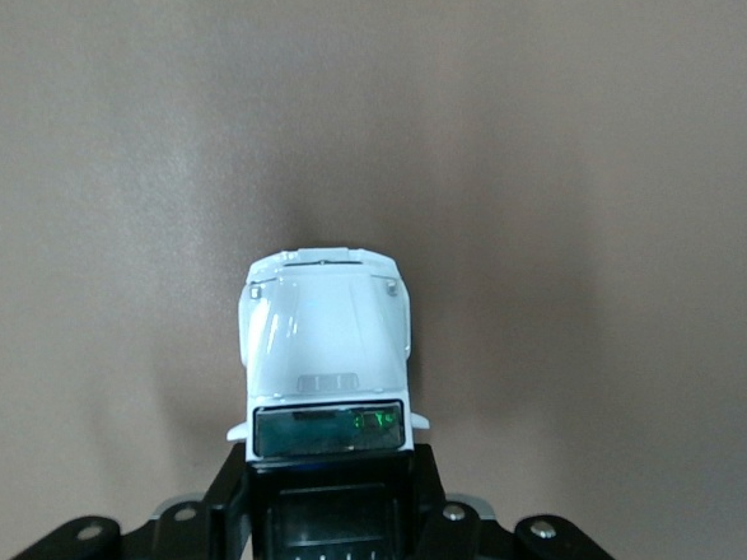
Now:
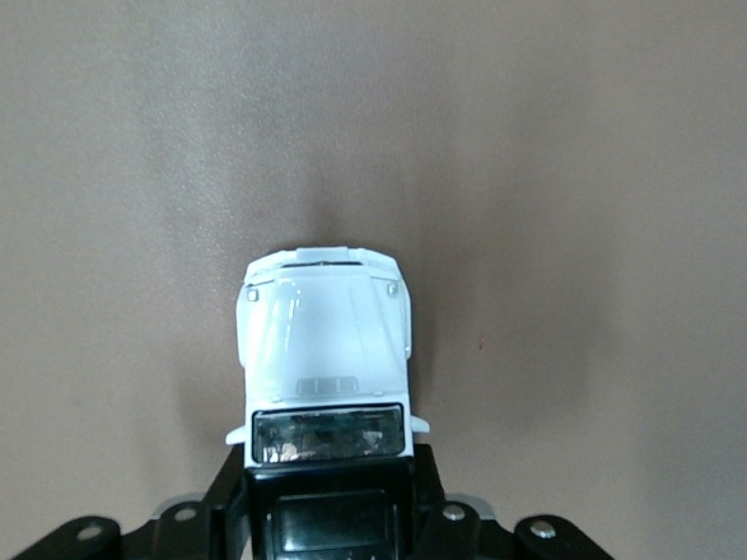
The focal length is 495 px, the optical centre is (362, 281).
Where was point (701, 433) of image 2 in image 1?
out of view
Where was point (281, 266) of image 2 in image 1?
moved
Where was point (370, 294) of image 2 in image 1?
moved
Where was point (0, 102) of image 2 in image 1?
out of view
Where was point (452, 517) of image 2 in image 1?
on the gripper
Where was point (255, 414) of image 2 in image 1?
moved
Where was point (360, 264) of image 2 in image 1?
moved
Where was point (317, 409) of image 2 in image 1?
moved
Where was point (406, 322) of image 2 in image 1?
moved
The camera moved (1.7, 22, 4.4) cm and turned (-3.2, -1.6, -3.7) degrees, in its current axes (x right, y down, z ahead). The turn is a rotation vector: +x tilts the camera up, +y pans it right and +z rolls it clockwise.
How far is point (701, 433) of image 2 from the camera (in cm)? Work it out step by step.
Match in image 1: out of view, so can't triangulate
Estimated depth ≈ 17.6 cm
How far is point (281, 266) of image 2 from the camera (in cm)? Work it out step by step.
Match in image 1: it moved, so can't triangulate
Estimated depth ≈ 14.1 cm
